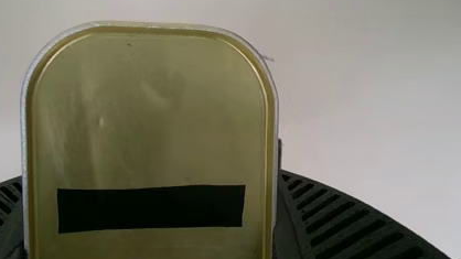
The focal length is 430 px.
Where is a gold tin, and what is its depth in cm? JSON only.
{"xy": [154, 130], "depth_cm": 9.9}
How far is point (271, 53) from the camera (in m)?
0.30
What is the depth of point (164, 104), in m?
0.10
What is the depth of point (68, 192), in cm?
9.7
